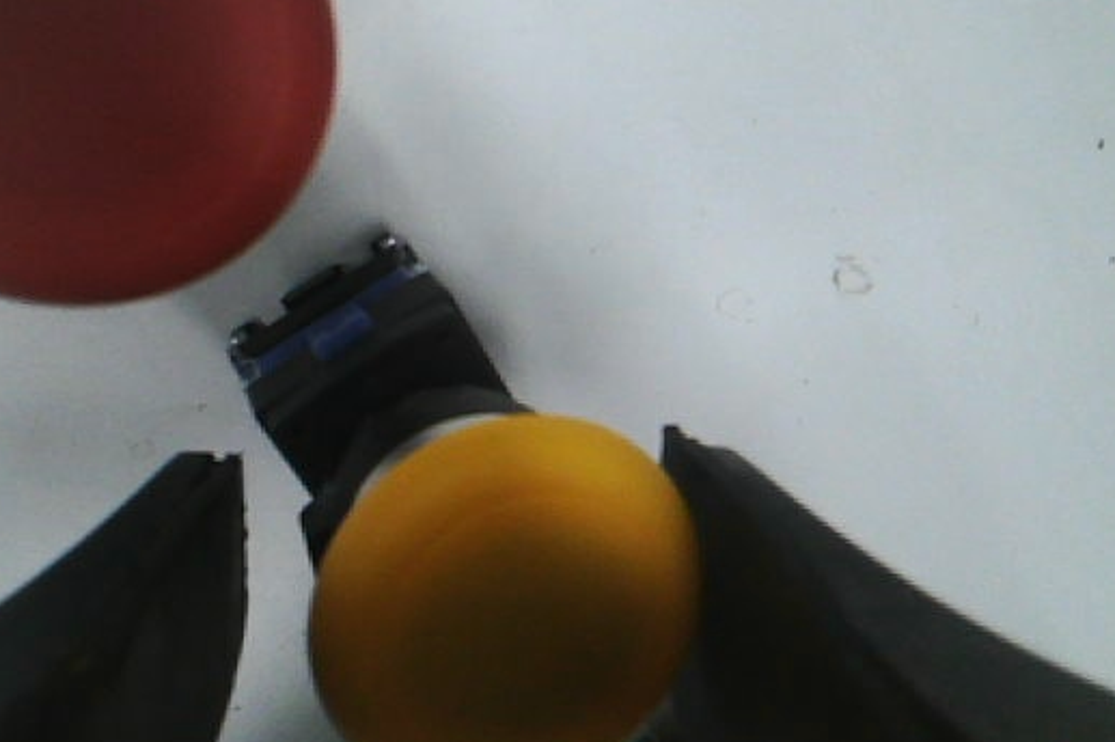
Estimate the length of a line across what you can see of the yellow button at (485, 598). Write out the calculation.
Physical size ≈ 3.7 cm
Edge pixels: (322, 565), (688, 640)
Size in pixels = √((688 − 322)² + (640 − 565)²) = 374 px
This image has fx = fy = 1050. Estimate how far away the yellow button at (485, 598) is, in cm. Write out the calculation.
Distance = focal length × physical size / size in pixels = 1050 × 3.7 / 374 = 10.4 cm
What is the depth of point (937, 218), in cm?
19.5
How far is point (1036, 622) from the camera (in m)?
0.226
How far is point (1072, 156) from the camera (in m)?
0.201
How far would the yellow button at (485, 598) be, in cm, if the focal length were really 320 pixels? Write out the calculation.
Distance = focal length × physical size / size in pixels = 320 × 3.7 / 374 = 3.2 cm
